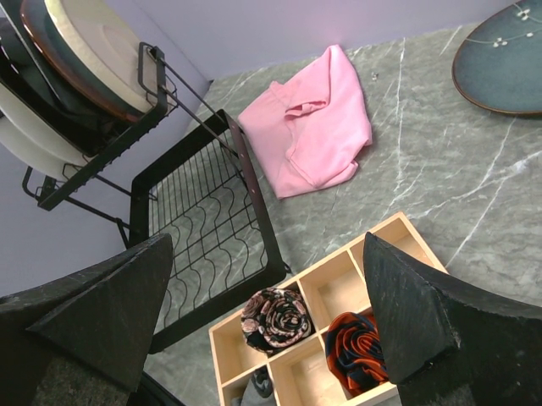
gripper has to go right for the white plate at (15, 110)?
Nope
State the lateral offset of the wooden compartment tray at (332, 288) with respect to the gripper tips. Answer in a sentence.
The TCP must translate sideways to align with the wooden compartment tray, by 79 millimetres to the right.
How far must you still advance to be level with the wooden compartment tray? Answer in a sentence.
Projected onto the approach axis, the distance from the fingertips to the wooden compartment tray comes to 118 millimetres.
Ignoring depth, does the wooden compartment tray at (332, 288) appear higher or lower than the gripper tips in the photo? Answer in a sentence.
In the photo, the wooden compartment tray at (332, 288) appears lower than the gripper tips.
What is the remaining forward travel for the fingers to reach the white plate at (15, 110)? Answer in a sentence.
The fingertips would draw even with the white plate at (15, 110) after a forward move of 264 millimetres.
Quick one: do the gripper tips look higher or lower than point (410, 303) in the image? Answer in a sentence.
In the image, the gripper tips appear higher than point (410, 303).
